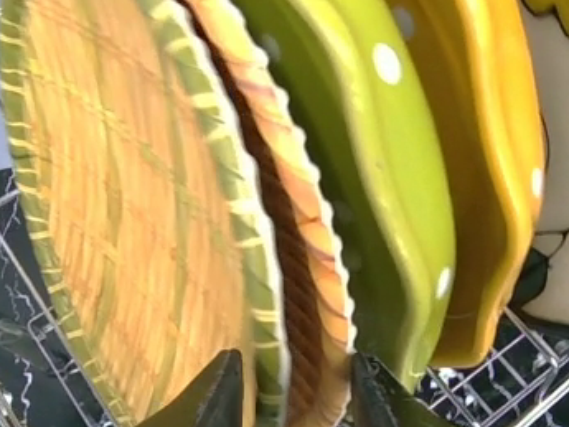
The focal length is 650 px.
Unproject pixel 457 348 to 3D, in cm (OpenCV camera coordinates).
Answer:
(4.7, 3.7, 17.1)

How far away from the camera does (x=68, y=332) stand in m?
0.255

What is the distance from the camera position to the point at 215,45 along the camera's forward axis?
0.418 feet

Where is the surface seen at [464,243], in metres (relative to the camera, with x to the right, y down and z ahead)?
(0.041, 0.007, 0.146)

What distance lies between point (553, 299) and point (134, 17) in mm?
140

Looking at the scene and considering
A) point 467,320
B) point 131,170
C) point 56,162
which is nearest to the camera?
point 467,320

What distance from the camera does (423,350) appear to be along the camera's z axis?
0.484 feet

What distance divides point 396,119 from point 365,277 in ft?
0.110

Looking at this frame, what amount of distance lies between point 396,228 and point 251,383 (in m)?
0.048

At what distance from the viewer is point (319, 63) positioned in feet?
0.375

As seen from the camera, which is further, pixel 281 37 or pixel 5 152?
pixel 5 152

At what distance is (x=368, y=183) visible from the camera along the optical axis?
0.119m

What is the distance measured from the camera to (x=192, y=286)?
18.5 cm

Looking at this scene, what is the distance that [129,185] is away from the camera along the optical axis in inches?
8.02

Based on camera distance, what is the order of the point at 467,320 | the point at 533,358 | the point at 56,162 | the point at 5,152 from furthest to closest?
1. the point at 5,152
2. the point at 533,358
3. the point at 56,162
4. the point at 467,320

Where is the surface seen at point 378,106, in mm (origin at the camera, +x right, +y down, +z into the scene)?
(17, -19, 115)

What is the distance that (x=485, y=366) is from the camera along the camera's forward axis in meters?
0.565

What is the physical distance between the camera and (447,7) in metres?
0.120

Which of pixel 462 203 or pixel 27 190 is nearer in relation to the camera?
pixel 462 203

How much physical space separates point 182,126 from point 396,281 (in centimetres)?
6.4

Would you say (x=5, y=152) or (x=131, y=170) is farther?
(x=5, y=152)

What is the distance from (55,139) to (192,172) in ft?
0.301
